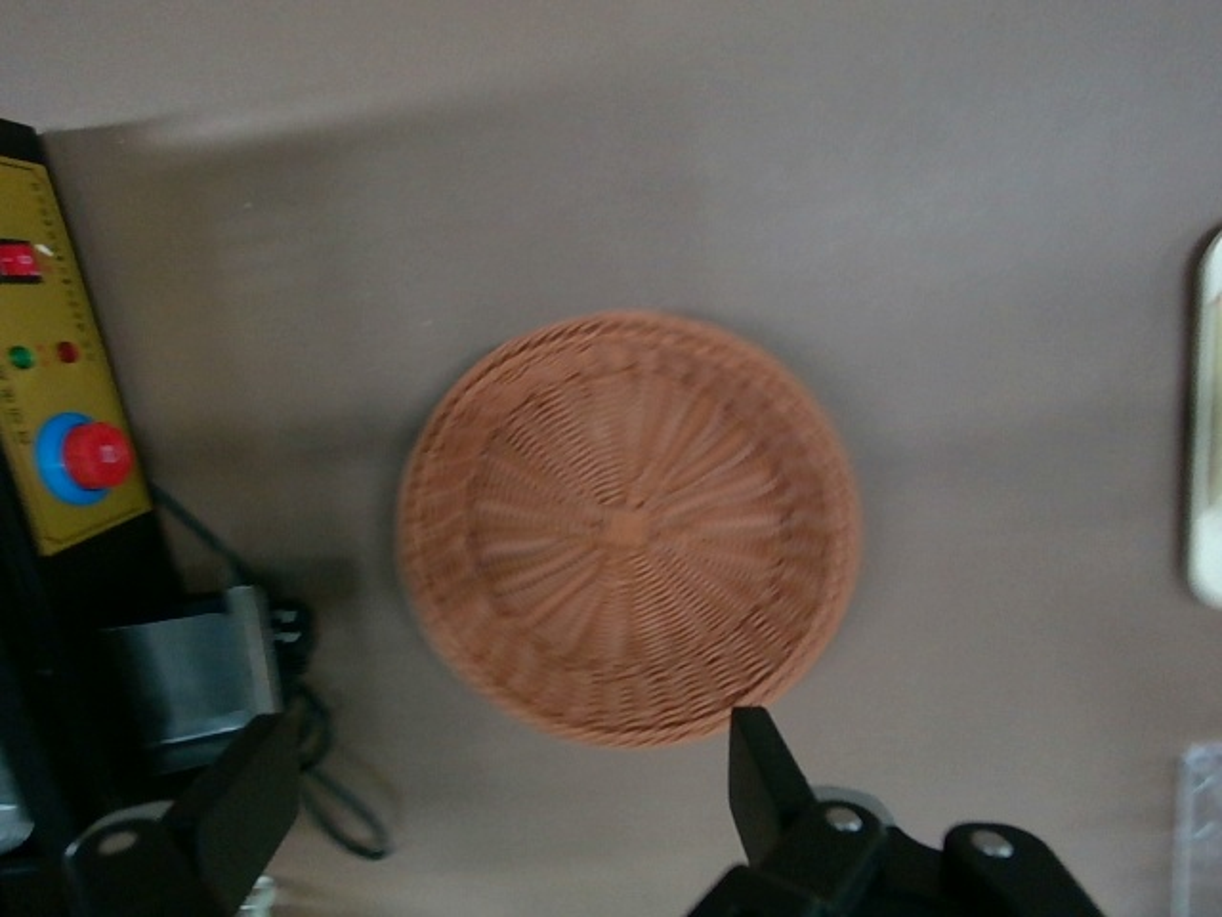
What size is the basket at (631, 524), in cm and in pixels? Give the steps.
True size ~ 29.1 cm
Edge pixels: (419, 612), (840, 447)
Apparent size = sqrt((840 - 419)**2 + (612 - 447)**2) = 452 px
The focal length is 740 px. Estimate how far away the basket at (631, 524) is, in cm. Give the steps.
Depth = focal length * true size / apparent size = 740 * 29.1 / 452 = 47.6 cm
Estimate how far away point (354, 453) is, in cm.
52.1
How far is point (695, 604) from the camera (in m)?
0.526
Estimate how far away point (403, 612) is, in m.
0.550
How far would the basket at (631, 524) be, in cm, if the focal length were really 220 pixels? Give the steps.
Depth = focal length * true size / apparent size = 220 * 29.1 / 452 = 14.2 cm
